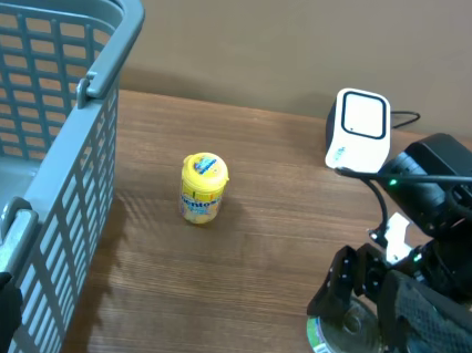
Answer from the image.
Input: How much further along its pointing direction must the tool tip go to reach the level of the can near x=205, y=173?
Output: Something like 31.6 cm.
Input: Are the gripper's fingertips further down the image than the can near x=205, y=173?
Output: Yes.
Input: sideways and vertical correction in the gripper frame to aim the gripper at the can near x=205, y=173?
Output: Go 0.7 cm to the right and 12.9 cm down.
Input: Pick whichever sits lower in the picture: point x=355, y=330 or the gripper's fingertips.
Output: Point x=355, y=330 is lower in the picture.
